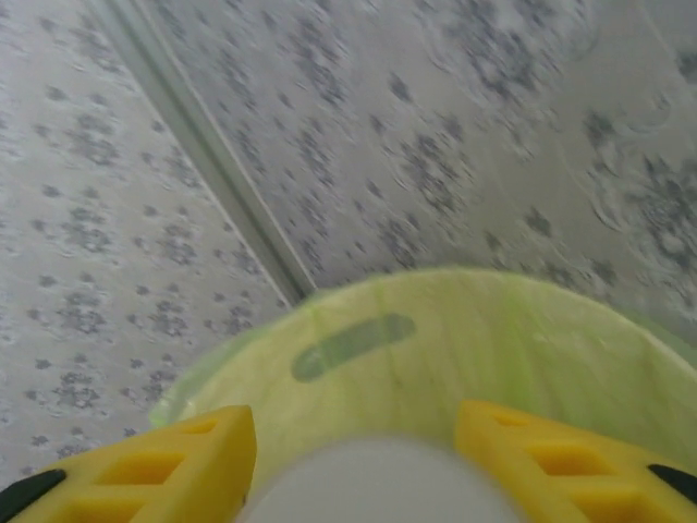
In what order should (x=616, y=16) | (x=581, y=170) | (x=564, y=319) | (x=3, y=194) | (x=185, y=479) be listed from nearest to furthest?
(x=185, y=479), (x=616, y=16), (x=581, y=170), (x=564, y=319), (x=3, y=194)

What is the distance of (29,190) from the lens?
382 mm

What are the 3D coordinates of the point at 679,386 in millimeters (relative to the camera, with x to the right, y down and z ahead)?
(120, 45, 153)

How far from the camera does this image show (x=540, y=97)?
0.145 meters

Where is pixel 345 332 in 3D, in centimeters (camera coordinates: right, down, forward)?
(-0.3, 4.7, 28.2)

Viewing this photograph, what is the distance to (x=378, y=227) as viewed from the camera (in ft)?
1.002

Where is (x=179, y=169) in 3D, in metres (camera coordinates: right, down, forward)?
(-0.182, -0.099, 0.451)

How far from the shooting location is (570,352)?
207 mm

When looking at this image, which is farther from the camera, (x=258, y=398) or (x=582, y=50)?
(x=258, y=398)

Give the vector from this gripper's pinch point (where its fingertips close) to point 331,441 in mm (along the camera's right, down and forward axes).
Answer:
(-15, 97, 220)

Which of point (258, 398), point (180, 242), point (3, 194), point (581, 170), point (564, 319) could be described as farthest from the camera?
point (180, 242)

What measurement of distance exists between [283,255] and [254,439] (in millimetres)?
425

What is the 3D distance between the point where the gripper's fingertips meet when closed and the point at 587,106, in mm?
121

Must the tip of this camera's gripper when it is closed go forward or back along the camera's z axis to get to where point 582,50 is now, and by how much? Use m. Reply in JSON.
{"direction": "forward", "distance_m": 0.033}

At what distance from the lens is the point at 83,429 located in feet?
1.517

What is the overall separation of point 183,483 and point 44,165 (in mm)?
428

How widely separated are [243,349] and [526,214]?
0.583 ft

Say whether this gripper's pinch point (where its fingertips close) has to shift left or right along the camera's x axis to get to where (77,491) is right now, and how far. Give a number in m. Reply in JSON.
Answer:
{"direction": "left", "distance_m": 0.039}

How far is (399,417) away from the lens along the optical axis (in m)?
0.323

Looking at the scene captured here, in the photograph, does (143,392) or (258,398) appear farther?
(143,392)

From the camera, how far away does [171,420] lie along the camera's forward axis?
0.237 m

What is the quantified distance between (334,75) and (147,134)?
0.280 meters

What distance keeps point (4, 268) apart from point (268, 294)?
0.889 ft

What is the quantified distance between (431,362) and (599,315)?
5.20 inches

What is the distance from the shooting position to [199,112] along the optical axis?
412 millimetres

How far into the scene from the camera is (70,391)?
1.458 ft
